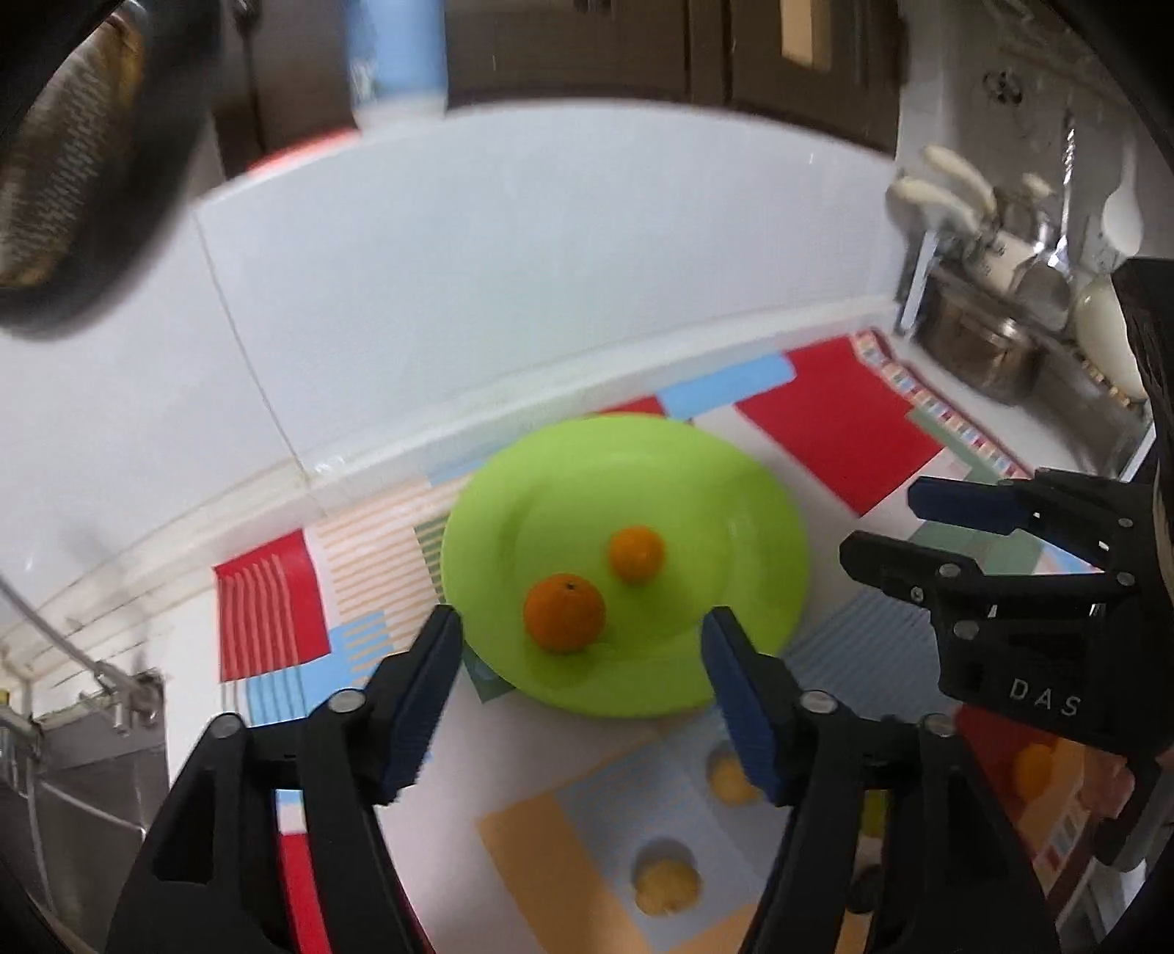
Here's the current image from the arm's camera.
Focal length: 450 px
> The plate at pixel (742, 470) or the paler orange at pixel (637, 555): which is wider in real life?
the plate
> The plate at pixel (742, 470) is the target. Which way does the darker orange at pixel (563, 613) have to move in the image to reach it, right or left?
right
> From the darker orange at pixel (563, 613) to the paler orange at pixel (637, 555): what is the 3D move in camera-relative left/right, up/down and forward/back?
3.8 cm right, 2.3 cm up, 3.5 cm forward
